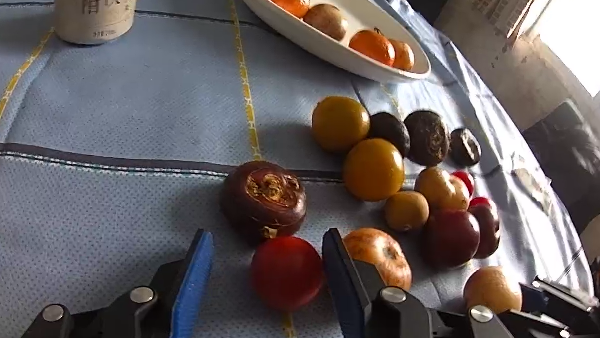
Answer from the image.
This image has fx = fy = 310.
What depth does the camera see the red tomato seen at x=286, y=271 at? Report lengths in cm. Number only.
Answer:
11.0
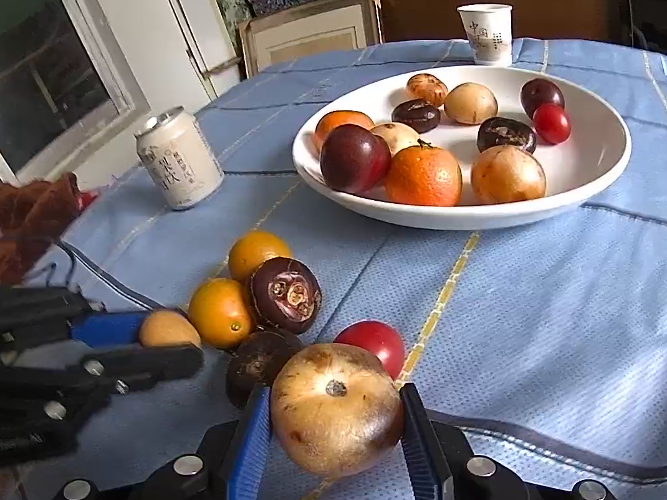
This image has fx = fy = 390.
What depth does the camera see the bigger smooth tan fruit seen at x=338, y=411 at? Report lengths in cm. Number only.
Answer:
10.4
